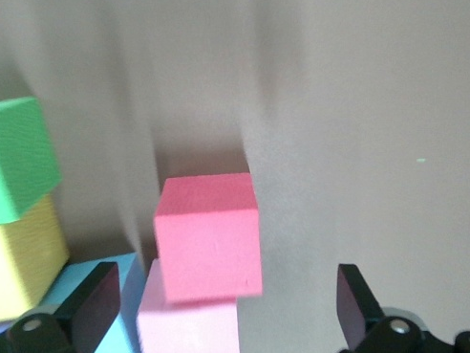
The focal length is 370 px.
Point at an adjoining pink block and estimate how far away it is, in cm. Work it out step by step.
Position in the image: (189, 333)
Edge pixels: (138, 315), (236, 315)
Span in pixels = 236 - 138 = 98 px
Actual span ≈ 5.6 cm
Distance = focal length * actual span / span in pixels = 370 * 5.6 / 98 = 21.1 cm
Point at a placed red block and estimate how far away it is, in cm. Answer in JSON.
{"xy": [207, 237], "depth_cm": 19.5}
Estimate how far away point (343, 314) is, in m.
0.14
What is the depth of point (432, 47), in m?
0.25
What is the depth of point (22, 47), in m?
0.23
